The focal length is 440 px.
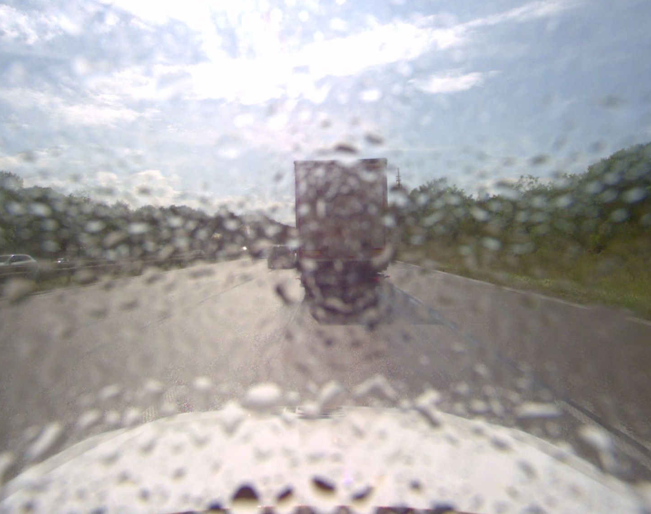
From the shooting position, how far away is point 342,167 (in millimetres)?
11984

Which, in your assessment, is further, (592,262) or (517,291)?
(592,262)

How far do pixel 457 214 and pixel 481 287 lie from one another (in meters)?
39.5

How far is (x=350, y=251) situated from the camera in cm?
1237

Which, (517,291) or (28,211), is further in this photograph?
(28,211)

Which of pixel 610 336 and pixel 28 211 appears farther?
pixel 28 211

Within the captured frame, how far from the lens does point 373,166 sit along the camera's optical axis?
12.0m

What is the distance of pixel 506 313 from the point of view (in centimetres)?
939

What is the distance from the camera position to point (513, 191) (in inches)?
1363

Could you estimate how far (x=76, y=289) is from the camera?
15.7m

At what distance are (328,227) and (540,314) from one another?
5634mm

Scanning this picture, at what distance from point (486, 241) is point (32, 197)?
63.7 m

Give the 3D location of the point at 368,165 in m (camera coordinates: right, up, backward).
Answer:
(1.14, 2.47, -12.01)

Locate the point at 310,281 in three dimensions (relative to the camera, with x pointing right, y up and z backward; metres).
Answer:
(-0.46, -0.65, -12.24)

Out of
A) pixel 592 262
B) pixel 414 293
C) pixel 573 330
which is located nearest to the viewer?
pixel 573 330

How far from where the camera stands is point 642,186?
22912 mm

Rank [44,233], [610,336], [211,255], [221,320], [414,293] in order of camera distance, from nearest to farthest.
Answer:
[610,336] < [221,320] < [414,293] < [211,255] < [44,233]

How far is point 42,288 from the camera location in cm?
1530

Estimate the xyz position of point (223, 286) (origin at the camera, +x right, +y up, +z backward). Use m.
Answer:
(-3.93, -1.07, -16.64)

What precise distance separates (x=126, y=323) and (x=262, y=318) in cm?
262

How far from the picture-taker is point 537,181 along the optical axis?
34.2 metres

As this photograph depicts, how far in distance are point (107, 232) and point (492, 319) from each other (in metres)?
78.1

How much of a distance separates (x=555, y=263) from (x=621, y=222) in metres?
3.60
